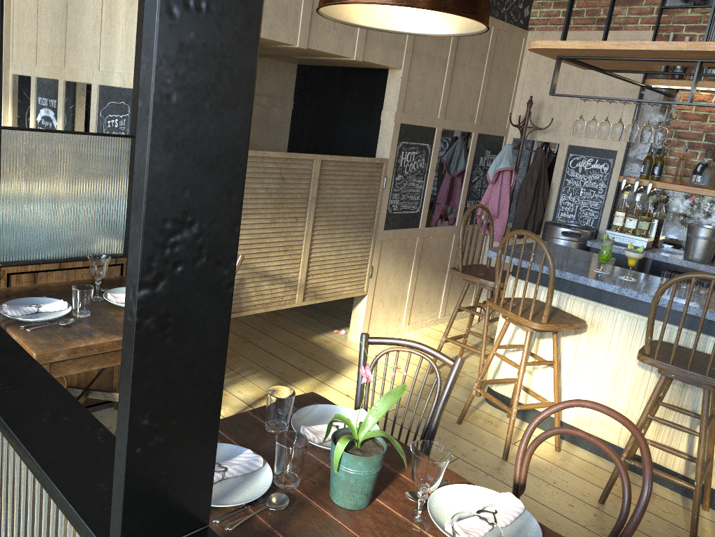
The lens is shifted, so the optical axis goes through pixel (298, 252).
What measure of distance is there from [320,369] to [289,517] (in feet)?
8.76

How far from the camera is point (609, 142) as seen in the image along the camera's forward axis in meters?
4.75

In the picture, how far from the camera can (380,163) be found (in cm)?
428

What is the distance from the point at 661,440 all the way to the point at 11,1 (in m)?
4.65

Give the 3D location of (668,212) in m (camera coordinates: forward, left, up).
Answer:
(4.49, -2.70, 0.29)

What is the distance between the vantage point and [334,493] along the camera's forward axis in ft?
4.90

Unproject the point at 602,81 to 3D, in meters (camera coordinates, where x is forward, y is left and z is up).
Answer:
(4.76, -2.35, 1.32)

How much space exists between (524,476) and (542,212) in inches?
139

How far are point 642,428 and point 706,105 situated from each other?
1.64m

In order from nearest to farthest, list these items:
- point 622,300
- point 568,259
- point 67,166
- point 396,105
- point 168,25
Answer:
point 168,25
point 67,166
point 622,300
point 568,259
point 396,105

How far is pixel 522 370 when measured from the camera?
322cm

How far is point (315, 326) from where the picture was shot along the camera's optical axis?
16.1 feet

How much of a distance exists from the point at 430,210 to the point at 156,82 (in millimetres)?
4730

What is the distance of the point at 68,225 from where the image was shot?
9.47 ft

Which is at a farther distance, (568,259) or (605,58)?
(568,259)

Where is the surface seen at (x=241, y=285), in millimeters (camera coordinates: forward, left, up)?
(3680, 341, -197)

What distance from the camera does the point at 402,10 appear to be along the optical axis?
147 cm

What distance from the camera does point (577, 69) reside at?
4.89 m

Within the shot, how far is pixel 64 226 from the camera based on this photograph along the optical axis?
288cm

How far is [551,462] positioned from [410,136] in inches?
91.7

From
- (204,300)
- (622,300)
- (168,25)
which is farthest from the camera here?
(622,300)

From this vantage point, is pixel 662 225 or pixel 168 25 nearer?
pixel 168 25
